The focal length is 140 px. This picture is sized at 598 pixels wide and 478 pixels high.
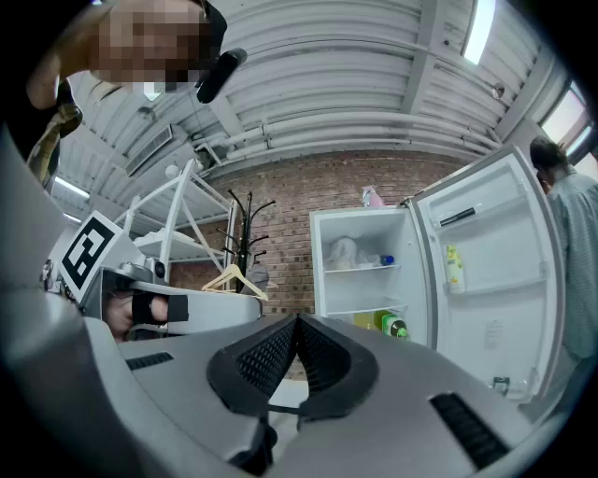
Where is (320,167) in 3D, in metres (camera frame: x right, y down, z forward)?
(0.227, -0.777, 1.400)

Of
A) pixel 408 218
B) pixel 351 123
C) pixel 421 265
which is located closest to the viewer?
pixel 421 265

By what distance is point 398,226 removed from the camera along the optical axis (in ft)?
2.080

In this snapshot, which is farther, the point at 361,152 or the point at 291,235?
the point at 361,152

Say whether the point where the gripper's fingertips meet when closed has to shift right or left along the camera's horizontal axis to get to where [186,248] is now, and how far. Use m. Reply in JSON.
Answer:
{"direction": "left", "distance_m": 0.888}

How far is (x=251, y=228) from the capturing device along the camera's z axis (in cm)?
132.6

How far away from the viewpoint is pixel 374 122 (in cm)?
118.0

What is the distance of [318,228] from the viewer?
61.2cm

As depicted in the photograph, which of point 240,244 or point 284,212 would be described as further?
point 284,212

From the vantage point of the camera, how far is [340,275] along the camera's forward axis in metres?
0.955

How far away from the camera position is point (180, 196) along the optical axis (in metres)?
0.729

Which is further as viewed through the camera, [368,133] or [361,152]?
[361,152]

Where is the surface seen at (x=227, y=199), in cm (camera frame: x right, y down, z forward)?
(-82.1, -47.1, 148.9)

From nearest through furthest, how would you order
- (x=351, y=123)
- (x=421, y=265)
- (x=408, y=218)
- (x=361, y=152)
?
(x=421, y=265) < (x=408, y=218) < (x=351, y=123) < (x=361, y=152)

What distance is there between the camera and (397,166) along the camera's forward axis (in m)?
1.266

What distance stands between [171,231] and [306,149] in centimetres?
153.3

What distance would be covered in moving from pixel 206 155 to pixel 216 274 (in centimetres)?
160.6

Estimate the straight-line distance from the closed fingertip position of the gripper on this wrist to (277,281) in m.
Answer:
1.086

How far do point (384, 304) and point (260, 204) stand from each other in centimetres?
138.5

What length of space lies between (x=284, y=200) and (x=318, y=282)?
0.999m

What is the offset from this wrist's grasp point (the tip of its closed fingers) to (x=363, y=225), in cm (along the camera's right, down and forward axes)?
(33.7, -12.8, 57.8)

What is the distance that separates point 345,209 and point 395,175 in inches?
45.76

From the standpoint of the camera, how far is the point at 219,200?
1288 mm

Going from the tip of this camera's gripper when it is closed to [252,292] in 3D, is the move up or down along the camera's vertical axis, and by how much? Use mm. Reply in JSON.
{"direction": "down", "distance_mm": 206}

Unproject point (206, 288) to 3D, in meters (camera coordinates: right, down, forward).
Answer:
(-0.544, 0.284, 0.725)

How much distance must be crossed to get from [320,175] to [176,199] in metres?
1.264

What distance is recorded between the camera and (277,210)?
132.6 centimetres
